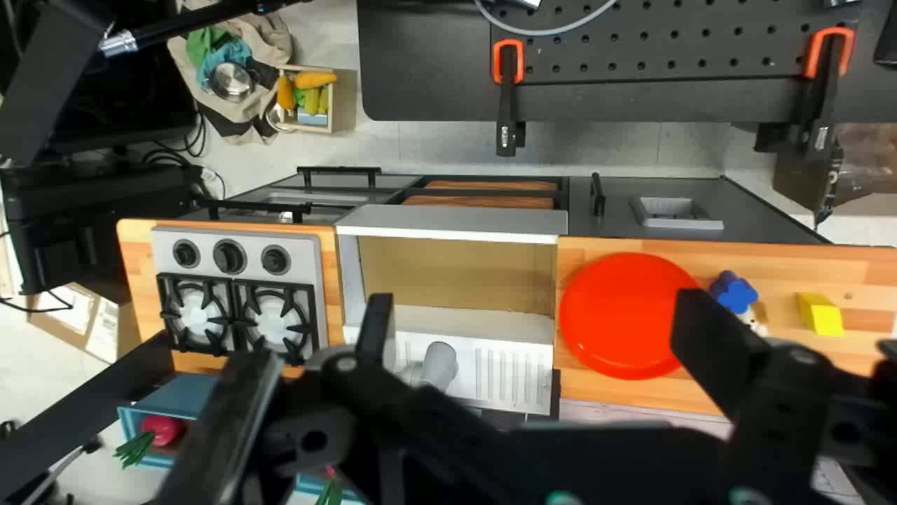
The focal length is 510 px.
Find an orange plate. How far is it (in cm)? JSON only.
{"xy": [620, 316], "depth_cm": 70.7}
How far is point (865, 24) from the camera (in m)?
0.459
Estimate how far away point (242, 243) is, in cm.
82.6
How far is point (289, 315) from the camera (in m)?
0.842
